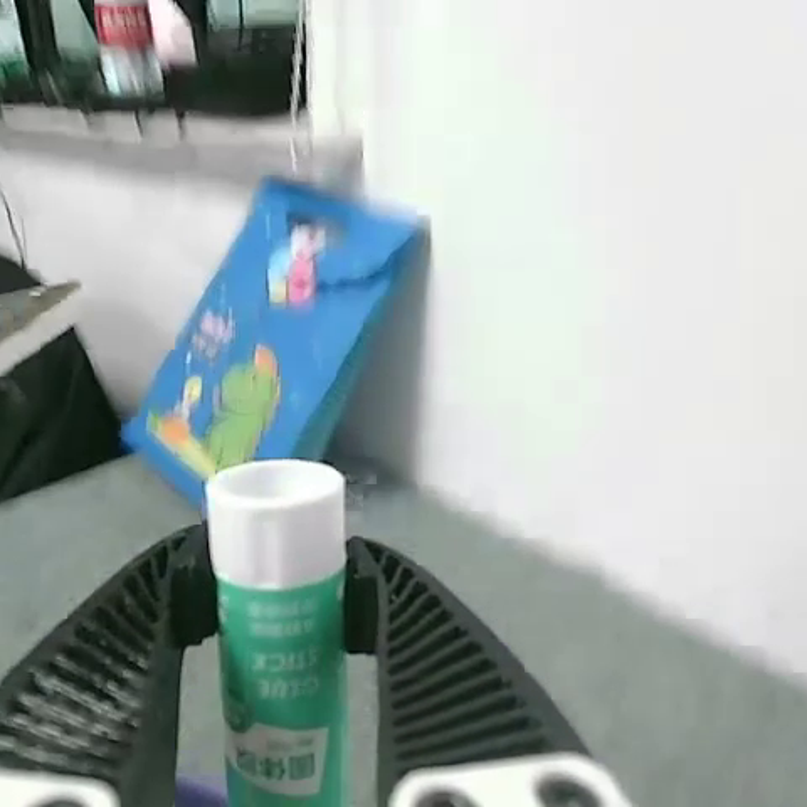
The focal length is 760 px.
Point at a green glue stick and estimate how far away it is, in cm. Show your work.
Position in the image: (278, 624)
Edges: (218, 635), (343, 632)
Size in the image = √((343 - 218)² + (635 - 632)²) = 125 px
Physical size ≈ 2.0 cm
Distance = focal length × physical size / size in the image = 760 × 2.0 / 125 = 12.2 cm
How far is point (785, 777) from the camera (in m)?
0.383
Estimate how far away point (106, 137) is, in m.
0.890
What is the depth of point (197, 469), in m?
0.621
